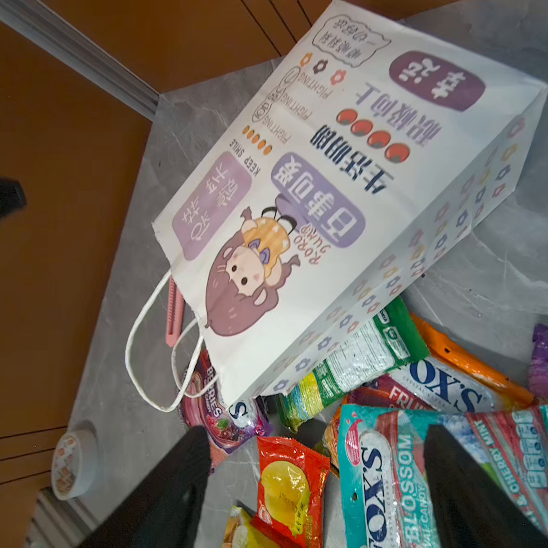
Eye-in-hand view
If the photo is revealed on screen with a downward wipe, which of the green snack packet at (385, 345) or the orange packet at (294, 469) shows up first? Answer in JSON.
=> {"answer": "the green snack packet"}
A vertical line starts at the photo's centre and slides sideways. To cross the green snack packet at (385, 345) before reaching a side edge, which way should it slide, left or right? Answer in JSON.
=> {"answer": "right"}
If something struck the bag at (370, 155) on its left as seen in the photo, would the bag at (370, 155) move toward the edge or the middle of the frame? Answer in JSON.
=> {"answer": "the edge"}
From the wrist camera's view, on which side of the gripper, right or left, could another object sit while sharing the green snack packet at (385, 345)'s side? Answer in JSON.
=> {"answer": "right"}
